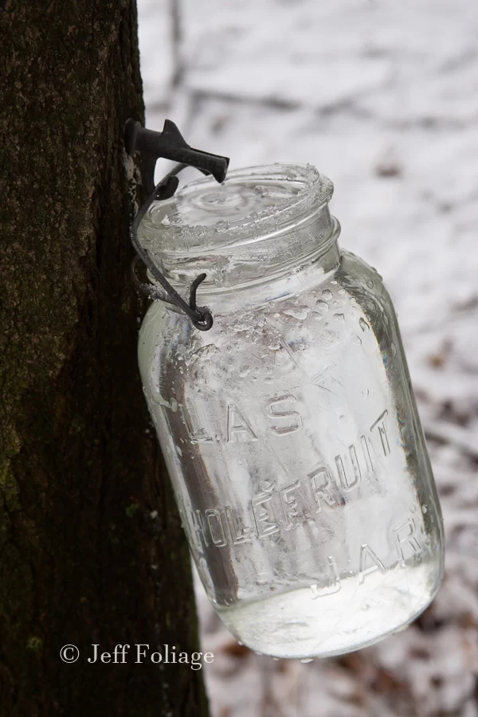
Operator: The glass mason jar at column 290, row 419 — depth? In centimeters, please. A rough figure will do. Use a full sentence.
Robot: The distance between the lens and the glass mason jar at column 290, row 419 is 55 cm.
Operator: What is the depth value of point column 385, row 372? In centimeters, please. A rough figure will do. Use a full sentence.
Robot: The estimated depth of point column 385, row 372 from the camera is 57 cm.
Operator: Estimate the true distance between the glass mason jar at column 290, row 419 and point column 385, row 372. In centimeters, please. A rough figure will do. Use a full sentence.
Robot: As the crow flies, the glass mason jar at column 290, row 419 to point column 385, row 372 is 5 cm.
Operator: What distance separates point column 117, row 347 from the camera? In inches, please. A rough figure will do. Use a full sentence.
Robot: The distance between the lens and point column 117, row 347 is 23 in.
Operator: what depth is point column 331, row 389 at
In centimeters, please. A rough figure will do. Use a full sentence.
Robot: The distance from the camera to point column 331, row 389 is 54 cm.
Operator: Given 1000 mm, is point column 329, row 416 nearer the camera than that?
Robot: yes
